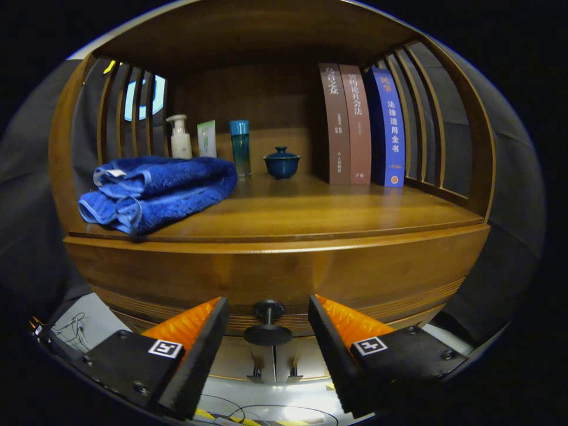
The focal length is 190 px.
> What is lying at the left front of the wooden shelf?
A folded blue towel
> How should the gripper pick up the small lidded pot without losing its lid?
Grip it gently around the body and keep it upright so the loose lid doesn't slide off.
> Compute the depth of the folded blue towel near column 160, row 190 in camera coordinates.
Around 0.161 meters.
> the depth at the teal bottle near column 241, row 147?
Around 0.363 meters.
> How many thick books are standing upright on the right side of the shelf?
There are three thick books.
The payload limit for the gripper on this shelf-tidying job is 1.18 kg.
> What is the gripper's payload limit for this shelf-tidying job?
The gripper's payload limit is 1.18 kg.
